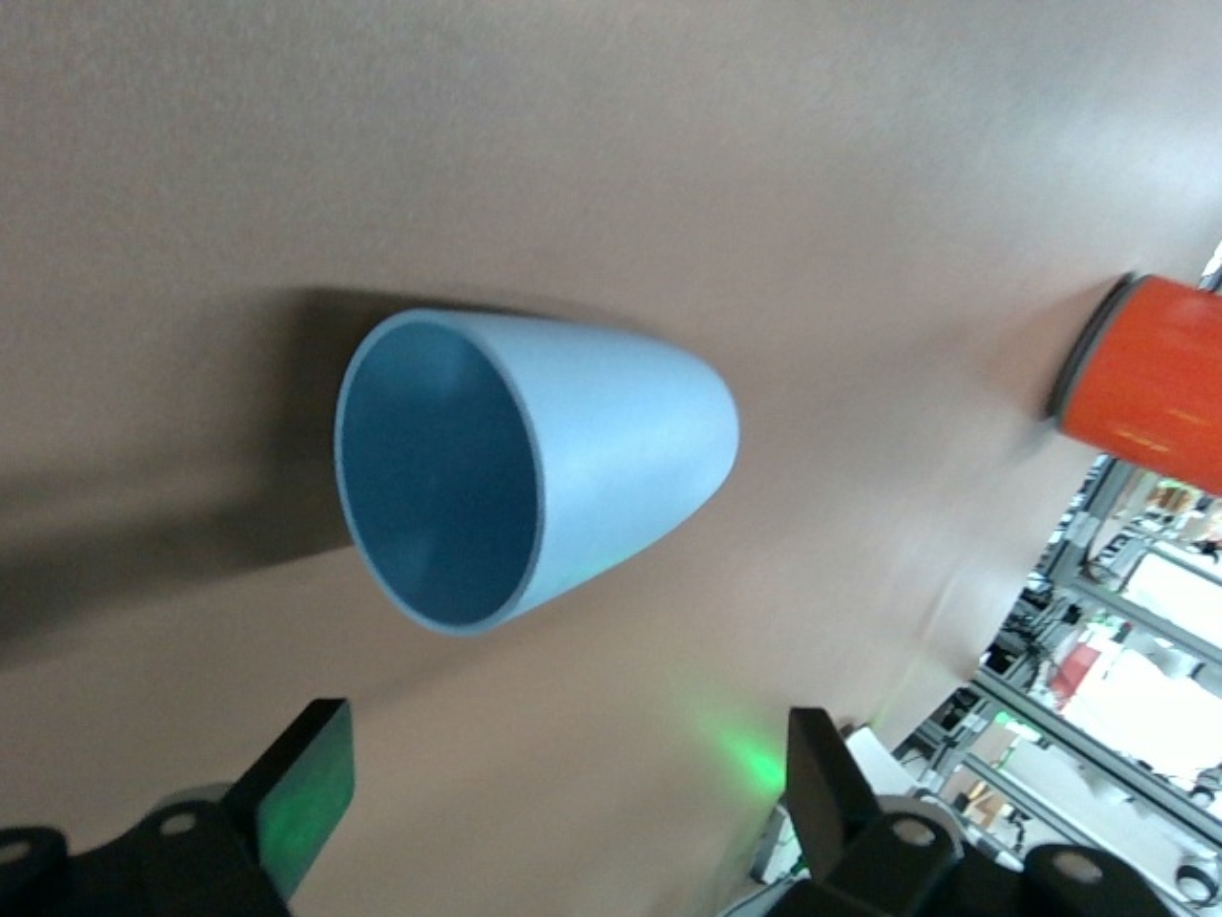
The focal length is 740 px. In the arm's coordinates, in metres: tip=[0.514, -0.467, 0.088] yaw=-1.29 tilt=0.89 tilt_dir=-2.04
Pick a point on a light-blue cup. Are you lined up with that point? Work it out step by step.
Light-blue cup: at (489, 447)
Spot straight below the gripper: (367, 536)
Offset right in the image ~ 0.042 m
Offset up in the image ~ 0.015 m
Image right, in the arm's axes = (cos(yaw), sin(yaw)) = (cos(-1.29), sin(-1.29)) = (0.277, -0.961)
Image up, in the arm's axes = (-sin(yaw), cos(yaw)) = (0.961, 0.277)
Move = offset right * image right + offset up * image up = 0.042 * (0.277, -0.961) + 0.015 * (0.961, 0.277) = (0.026, -0.036) m
Goal = tip + move = (0.514, -0.467) + (0.026, -0.036) = (0.540, -0.503) m
Length of the move = sqrt(0.026**2 + (-0.036)**2) = 0.044 m
Lined up (within 0.02 m)? 0.044 >= 0.02, so no
